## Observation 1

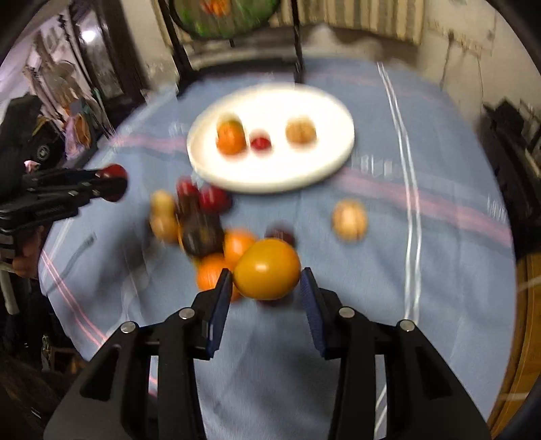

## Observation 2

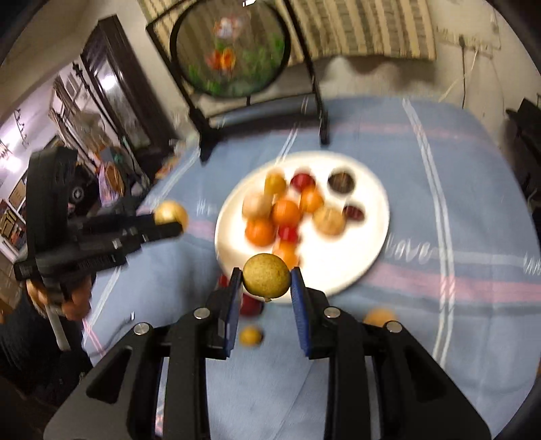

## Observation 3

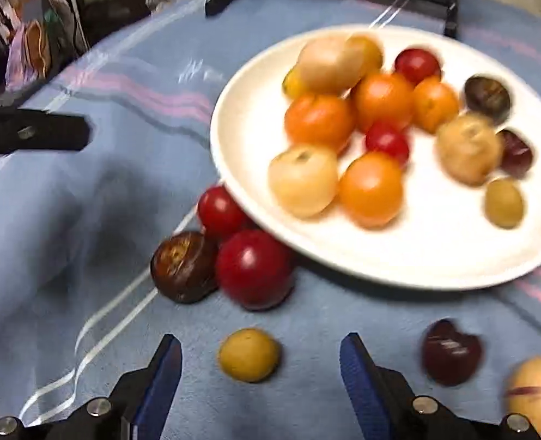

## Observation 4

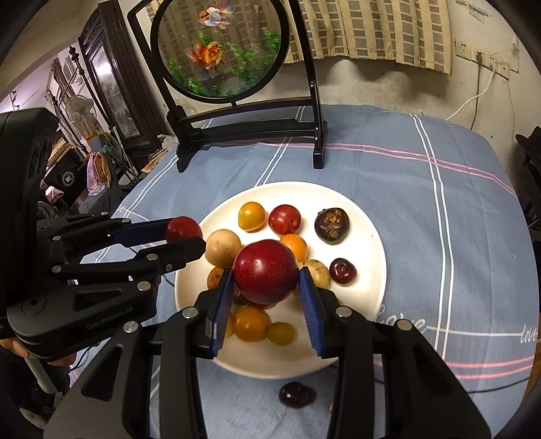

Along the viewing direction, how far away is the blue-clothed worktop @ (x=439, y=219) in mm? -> 216
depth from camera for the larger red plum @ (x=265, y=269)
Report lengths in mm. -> 103
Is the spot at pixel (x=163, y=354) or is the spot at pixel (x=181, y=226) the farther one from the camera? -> spot at pixel (x=181, y=226)
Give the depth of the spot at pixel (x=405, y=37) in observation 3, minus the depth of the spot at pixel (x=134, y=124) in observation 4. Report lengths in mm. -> -975
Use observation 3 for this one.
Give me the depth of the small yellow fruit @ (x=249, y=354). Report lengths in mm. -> 137
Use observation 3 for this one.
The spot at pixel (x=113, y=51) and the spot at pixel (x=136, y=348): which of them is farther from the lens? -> spot at pixel (x=113, y=51)
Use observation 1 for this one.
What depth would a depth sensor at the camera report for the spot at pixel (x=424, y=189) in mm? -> 229
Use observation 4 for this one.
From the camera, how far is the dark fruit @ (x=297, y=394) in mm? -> 143
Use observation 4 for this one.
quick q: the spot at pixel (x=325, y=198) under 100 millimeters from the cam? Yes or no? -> No
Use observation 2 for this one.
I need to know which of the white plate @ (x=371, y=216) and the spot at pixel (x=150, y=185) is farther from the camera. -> spot at pixel (x=150, y=185)
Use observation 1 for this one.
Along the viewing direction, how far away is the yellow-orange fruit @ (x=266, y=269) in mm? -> 110
